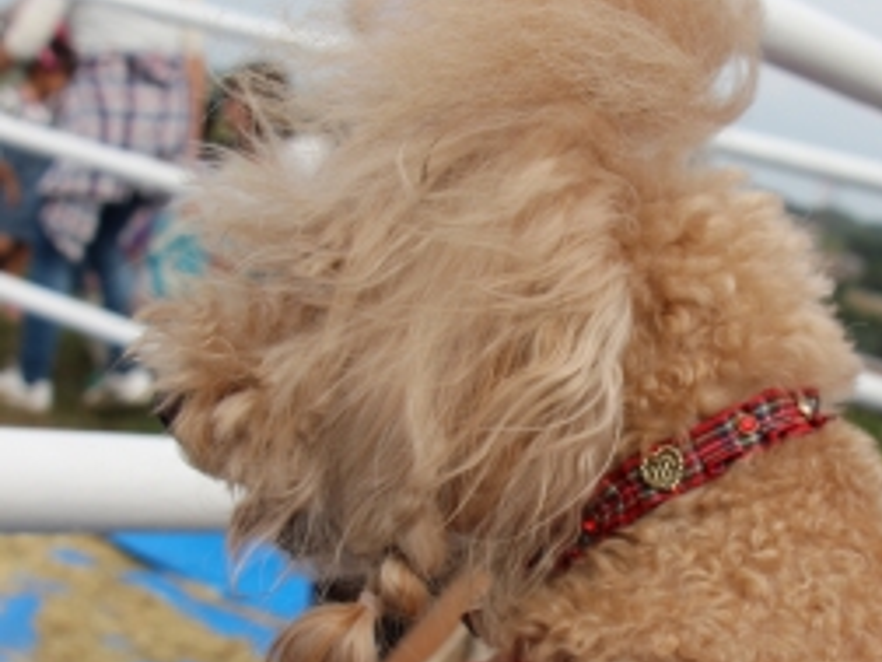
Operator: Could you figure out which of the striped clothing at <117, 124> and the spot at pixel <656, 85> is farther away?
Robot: the striped clothing at <117, 124>
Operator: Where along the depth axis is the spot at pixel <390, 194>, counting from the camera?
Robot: About 1.69 metres from the camera.
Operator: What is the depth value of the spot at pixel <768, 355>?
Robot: 1.78 metres or so.
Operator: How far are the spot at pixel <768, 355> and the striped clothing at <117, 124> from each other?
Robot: It comes to 3.46 metres.
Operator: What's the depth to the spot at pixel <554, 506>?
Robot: Roughly 1.70 metres.
